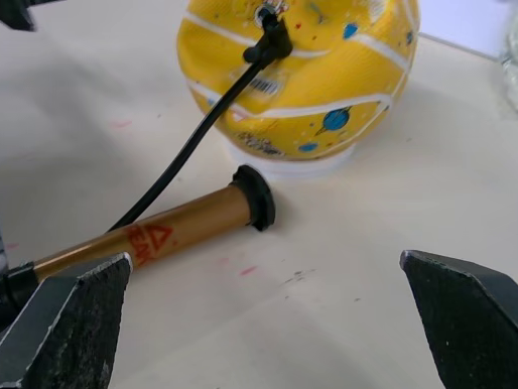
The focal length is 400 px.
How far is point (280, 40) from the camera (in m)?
0.266
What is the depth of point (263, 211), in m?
0.260
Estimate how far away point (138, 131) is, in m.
0.386
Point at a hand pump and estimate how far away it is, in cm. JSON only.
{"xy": [143, 242], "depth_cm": 23.6}
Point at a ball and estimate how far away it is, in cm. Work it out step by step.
Position in the image: (309, 70)
Edge pixels: (188, 86), (403, 86)
Size in the image = 403 − 188 = 215 px
True size ≈ 14.9 cm
Depth = focal length × true size / size in the image = 400 × 14.9 / 215 = 27.7 cm
